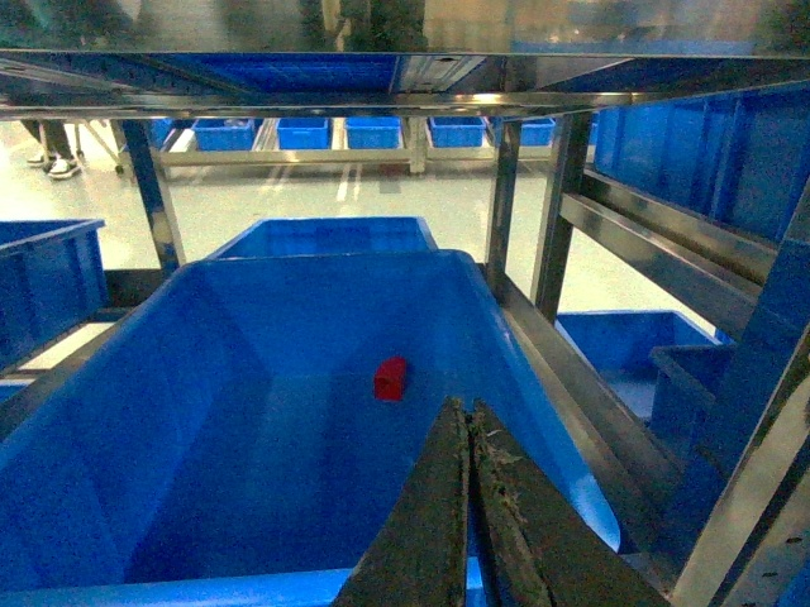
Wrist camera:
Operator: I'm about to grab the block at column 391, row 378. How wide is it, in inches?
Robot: 1.6 inches
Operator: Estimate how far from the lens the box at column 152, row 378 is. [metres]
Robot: 0.460 metres
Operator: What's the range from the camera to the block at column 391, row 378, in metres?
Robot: 0.606 metres
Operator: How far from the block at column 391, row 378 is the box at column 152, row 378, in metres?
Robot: 0.257 metres
